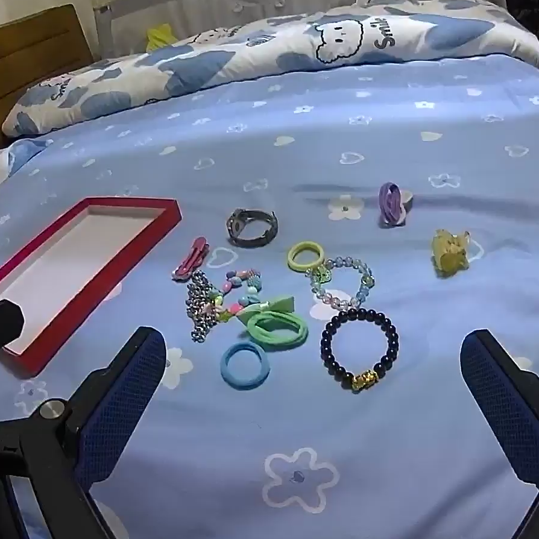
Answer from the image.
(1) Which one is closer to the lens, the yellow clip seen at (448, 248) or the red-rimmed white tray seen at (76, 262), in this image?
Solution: The yellow clip.
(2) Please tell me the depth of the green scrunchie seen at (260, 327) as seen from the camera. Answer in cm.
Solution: 27.3 cm.
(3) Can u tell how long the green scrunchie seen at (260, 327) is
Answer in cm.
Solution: 4.7 cm.
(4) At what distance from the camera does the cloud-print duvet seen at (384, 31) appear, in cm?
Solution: 100.7 cm.
